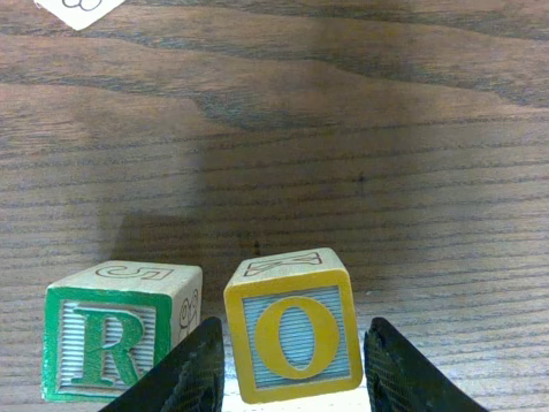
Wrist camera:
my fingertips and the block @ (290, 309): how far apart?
15 millimeters
